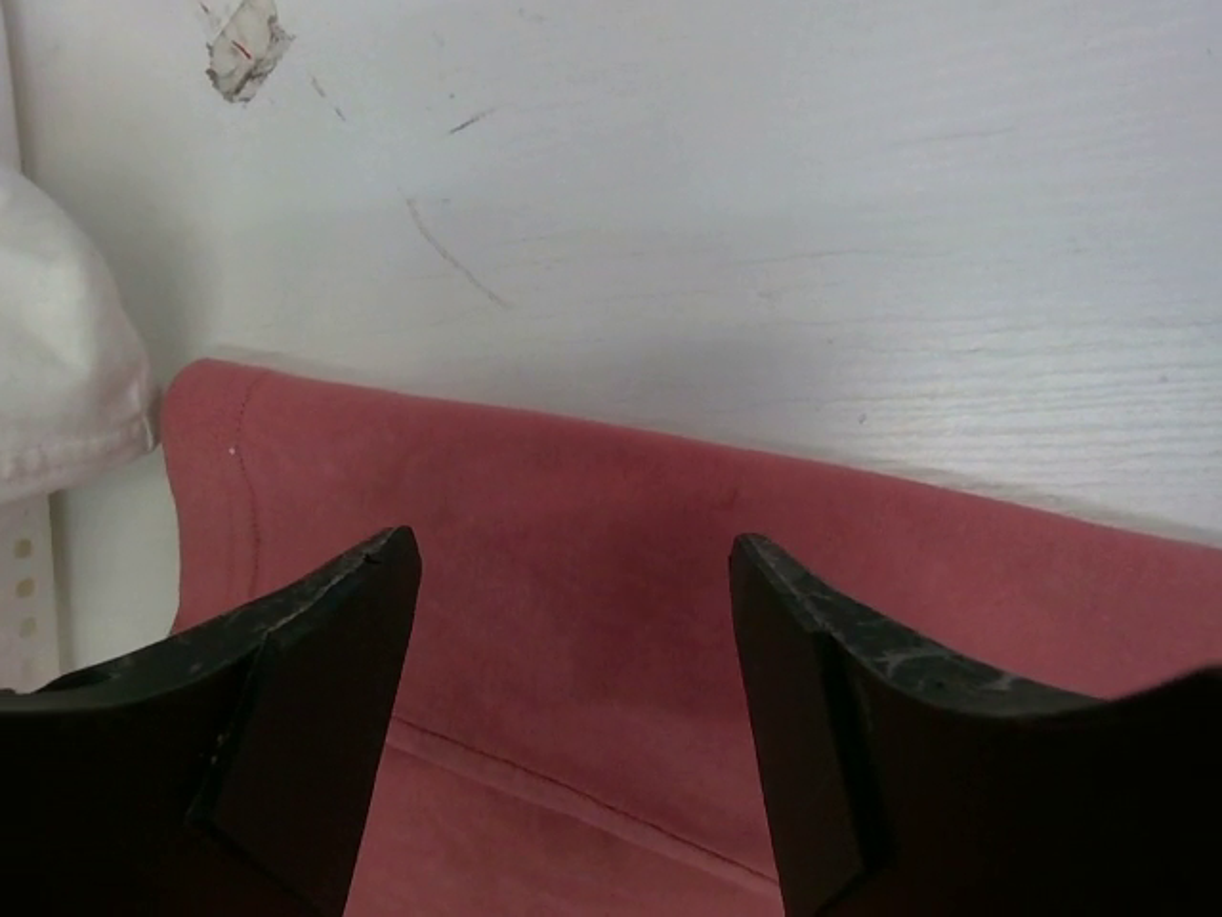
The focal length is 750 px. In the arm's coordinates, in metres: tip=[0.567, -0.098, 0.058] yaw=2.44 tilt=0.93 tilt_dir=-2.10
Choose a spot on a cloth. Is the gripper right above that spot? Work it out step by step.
Cloth: at (569, 759)
Where the gripper would land: (606, 538)
Error right in the picture ≈ -0.009 m
Error up in the picture ≈ -0.056 m
Picture right, in the arm's axes = (cos(yaw), sin(yaw)) = (cos(2.44), sin(2.44)) = (-0.764, 0.645)
Picture up, in the arm's axes = (-sin(yaw), cos(yaw)) = (-0.645, -0.764)
Move = error right × picture right + error up × picture up = -0.009 × (-0.764, 0.645) + (-0.056) × (-0.645, -0.764) = (0.043, 0.037) m
New position = tip + move = (0.567, -0.098) + (0.043, 0.037) = (0.610, -0.061) m
Distance to move = √(0.043² + 0.037²) = 0.057 m
Lined up (within 0.02 m)? 0.057 ≥ 0.02, so no
